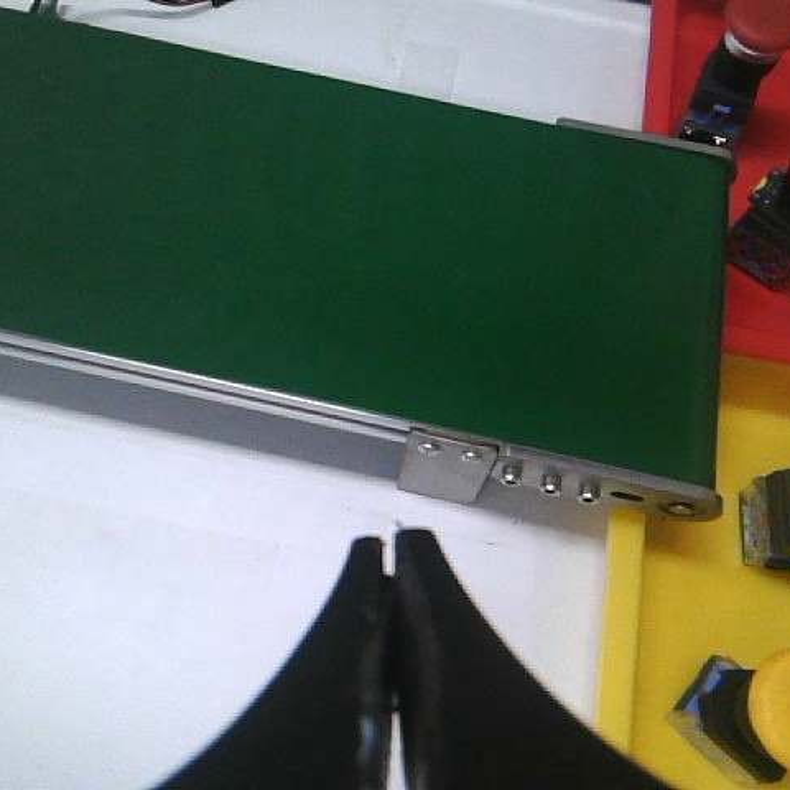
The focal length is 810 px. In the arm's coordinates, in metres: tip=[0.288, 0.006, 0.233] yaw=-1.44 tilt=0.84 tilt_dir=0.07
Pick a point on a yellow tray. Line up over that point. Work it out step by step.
Yellow tray: pixel (678, 576)
Where the gripper would land: (367, 724)
Offset right in the picture ≈ 0.130 m
Offset up in the picture ≈ 0.056 m
Picture right, in the arm's axes = (cos(yaw), sin(yaw)) = (cos(-1.44), sin(-1.44)) = (0.130, -0.991)
Picture up, in the arm's axes = (-sin(yaw), cos(yaw)) = (0.991, 0.130)
Move = offset right × picture right + offset up × picture up = 0.130 × (0.130, -0.991) + 0.056 × (0.991, 0.130) = (0.072, -0.122) m
New position = tip + move = (0.288, 0.006) + (0.072, -0.122) = (0.360, -0.116) m
Length of the move = √(0.072² + (-0.122)²) = 0.142 m
Lined up to begin with (within 0.02 m)? 0.142 ≥ 0.02, so no
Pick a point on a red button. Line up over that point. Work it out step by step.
Red button: pixel (766, 25)
Where the gripper would land: (367, 724)
Offset right in the picture ≈ 0.180 m
Offset up in the picture ≈ 0.288 m
Picture right, in the arm's axes = (cos(yaw), sin(yaw)) = (cos(-1.44), sin(-1.44)) = (0.130, -0.991)
Picture up, in the arm's axes = (-sin(yaw), cos(yaw)) = (0.991, 0.130)
Move = offset right × picture right + offset up × picture up = 0.180 × (0.130, -0.991) + 0.288 × (0.991, 0.130) = (0.309, -0.141) m
New position = tip + move = (0.288, 0.006) + (0.309, -0.141) = (0.597, -0.135) m
Length of the move = √(0.309² + (-0.141)²) = 0.340 m
Lined up to begin with (within 0.02 m)? 0.340 ≥ 0.02, so no
